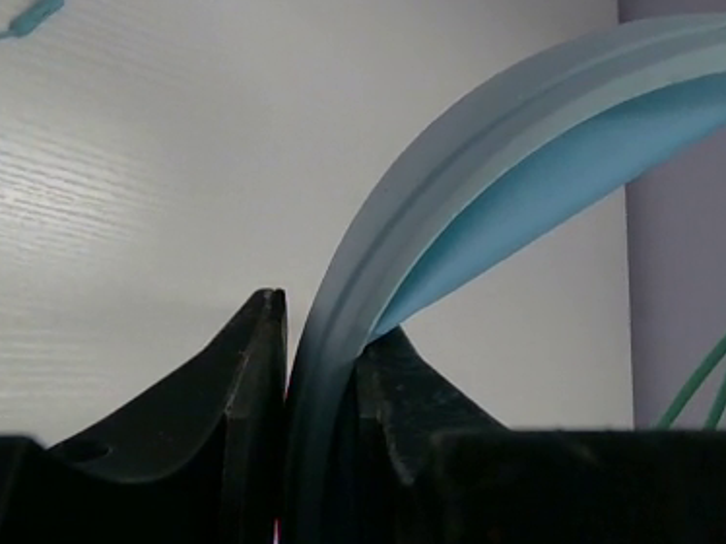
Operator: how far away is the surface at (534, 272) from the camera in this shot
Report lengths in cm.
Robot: 64
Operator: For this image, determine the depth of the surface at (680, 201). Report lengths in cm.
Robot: 79
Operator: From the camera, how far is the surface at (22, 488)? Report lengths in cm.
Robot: 4
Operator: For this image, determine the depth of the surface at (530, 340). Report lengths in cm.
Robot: 63
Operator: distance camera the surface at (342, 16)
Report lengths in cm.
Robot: 47
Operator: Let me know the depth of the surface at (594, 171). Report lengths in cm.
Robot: 13
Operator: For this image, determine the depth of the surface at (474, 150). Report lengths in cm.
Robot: 11
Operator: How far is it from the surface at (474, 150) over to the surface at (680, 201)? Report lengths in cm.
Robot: 75
